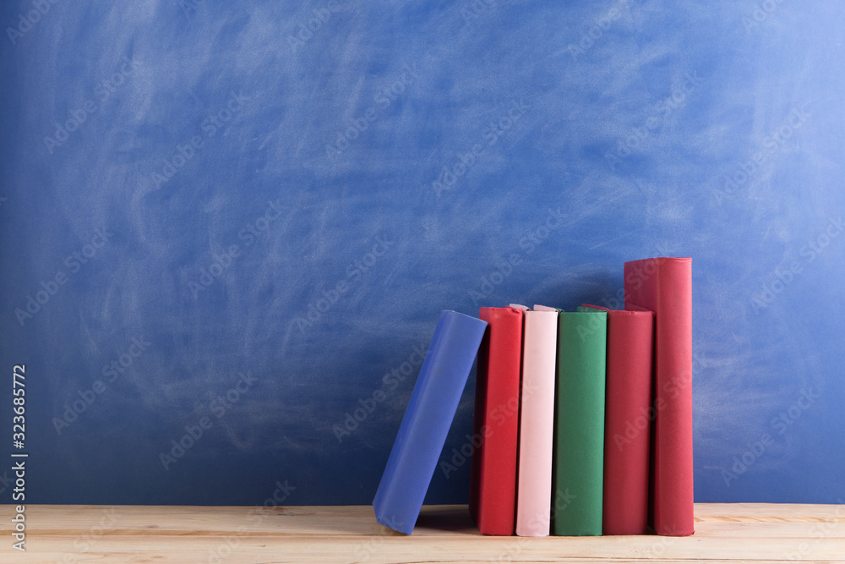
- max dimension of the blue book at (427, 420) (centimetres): 20.1
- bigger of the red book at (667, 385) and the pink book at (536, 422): red book
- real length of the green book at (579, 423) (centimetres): 20.6
